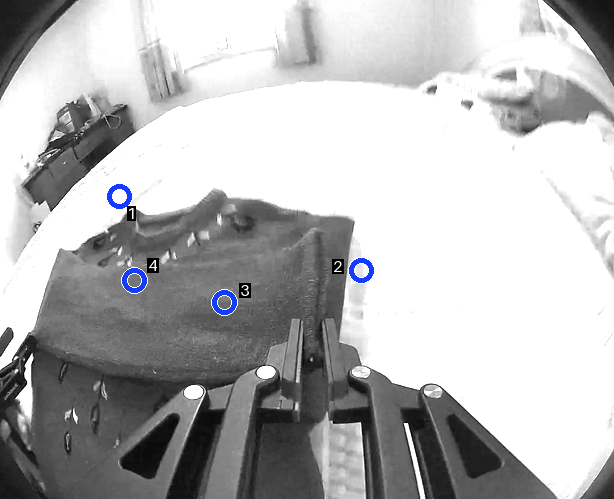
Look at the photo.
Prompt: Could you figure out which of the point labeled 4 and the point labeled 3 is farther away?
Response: point labeled 4

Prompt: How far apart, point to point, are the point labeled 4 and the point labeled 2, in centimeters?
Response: 21.0

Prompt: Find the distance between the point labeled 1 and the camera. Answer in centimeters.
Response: 33.2

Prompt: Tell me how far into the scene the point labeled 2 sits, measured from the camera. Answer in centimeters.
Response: 19.3

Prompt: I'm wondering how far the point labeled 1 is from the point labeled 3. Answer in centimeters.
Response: 38.7

